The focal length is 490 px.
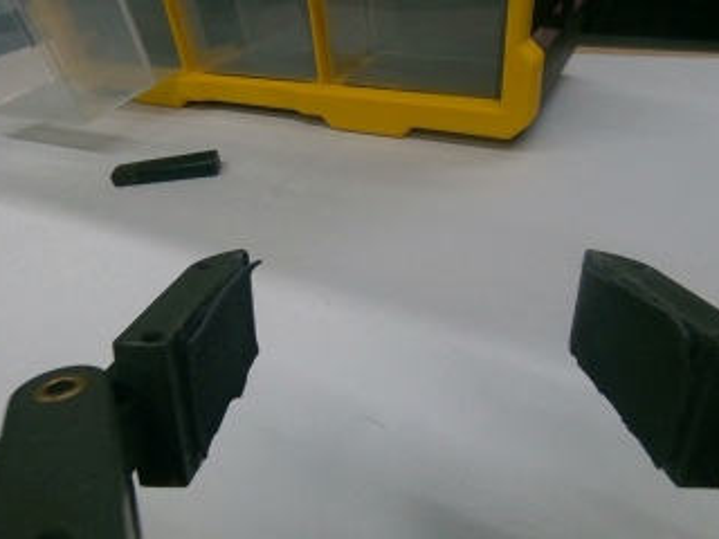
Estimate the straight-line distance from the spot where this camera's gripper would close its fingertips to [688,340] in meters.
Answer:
0.056

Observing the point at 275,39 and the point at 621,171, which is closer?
the point at 621,171

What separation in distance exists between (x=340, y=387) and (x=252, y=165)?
17.8 centimetres

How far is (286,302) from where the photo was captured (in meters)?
0.197

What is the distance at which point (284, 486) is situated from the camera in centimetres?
13.7

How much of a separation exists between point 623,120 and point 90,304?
12.21 inches

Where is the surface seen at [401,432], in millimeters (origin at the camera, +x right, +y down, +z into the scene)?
(13, 49, 147)

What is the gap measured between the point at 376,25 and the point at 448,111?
6.7 centimetres

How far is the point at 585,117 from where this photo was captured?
0.304 metres

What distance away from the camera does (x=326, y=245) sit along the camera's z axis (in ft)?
0.736

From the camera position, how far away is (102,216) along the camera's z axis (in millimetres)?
264

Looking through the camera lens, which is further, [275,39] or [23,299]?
[275,39]

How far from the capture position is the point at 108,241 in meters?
0.245

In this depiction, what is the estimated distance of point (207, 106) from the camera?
1.255 ft

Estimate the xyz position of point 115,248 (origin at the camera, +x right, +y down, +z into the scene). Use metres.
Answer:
(-0.118, -0.010, 0.240)

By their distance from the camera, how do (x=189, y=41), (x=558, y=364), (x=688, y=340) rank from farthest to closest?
(x=189, y=41)
(x=558, y=364)
(x=688, y=340)

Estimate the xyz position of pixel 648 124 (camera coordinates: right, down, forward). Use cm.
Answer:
(17.6, -8.8, 29.0)

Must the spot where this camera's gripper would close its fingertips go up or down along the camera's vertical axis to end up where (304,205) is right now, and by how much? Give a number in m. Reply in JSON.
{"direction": "up", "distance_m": 0.040}

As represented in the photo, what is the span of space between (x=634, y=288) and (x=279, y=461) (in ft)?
0.352

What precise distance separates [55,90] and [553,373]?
319 millimetres

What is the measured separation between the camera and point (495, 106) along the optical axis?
267 millimetres

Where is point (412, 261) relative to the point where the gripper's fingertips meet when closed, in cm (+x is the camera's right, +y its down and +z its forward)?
(1.0, -1.0, 9.8)

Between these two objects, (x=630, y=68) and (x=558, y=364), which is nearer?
(x=558, y=364)

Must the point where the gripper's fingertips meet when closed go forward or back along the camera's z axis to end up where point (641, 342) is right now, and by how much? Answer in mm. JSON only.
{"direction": "back", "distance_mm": 32}

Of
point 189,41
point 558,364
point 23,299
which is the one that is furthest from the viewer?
point 189,41

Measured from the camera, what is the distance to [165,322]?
2.89 inches

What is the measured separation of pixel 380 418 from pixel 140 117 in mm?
326
